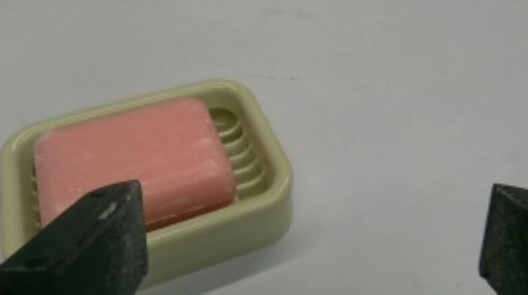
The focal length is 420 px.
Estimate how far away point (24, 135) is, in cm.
19.5
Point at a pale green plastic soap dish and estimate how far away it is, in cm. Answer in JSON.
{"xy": [190, 245], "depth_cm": 17.7}
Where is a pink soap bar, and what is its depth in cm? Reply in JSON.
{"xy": [151, 145], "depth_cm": 17.8}
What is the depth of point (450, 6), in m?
0.326
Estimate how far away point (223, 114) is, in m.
0.226
